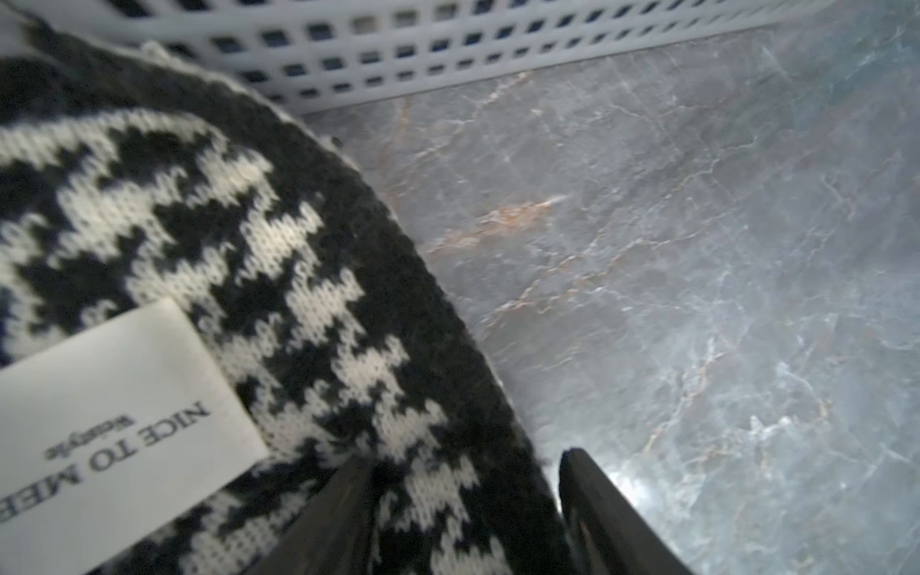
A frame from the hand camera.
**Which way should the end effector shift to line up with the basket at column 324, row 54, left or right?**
left

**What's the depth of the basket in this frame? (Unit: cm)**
9.4

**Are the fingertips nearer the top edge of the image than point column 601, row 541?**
yes

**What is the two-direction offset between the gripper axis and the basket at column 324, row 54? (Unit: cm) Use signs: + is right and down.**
[-4.0, -10.1]

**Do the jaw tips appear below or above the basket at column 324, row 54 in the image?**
below

